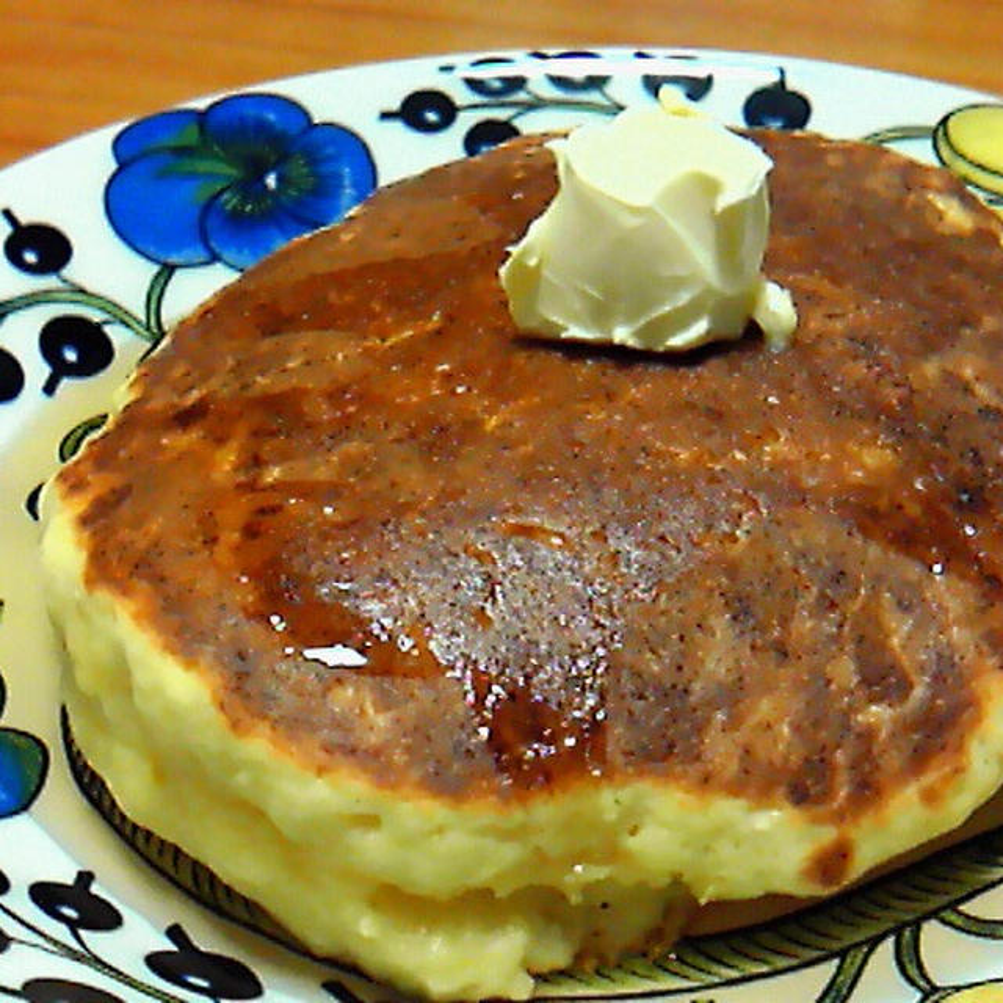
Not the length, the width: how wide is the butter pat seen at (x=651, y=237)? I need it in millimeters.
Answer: 30 mm
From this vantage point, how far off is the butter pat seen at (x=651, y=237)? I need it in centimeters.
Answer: 26.2 cm
